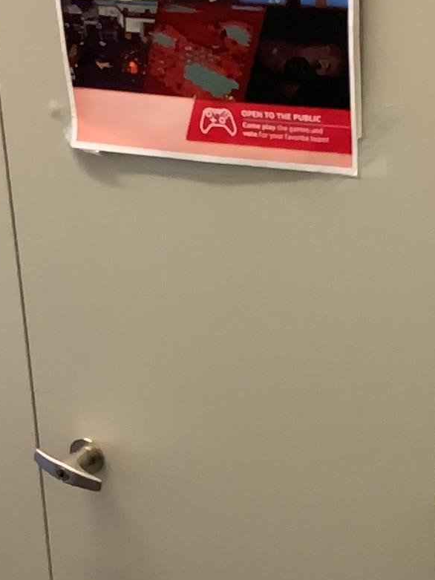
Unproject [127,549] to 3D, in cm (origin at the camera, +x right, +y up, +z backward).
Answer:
(-10, -29, -132)

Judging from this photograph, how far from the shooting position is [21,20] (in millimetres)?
1154

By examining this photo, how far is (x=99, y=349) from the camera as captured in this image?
4.09 feet

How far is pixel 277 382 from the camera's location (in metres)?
1.15

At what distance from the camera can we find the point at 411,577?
3.78ft

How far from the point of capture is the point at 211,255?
3.73 ft

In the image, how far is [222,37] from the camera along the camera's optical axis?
104 centimetres

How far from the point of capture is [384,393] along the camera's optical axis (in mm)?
1095

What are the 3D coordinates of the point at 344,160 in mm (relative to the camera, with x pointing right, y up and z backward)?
(112, 114, -1034)

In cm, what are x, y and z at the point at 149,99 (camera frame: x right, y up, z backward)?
(-6, 18, -110)

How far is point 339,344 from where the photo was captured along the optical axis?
110 cm

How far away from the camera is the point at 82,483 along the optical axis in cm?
132
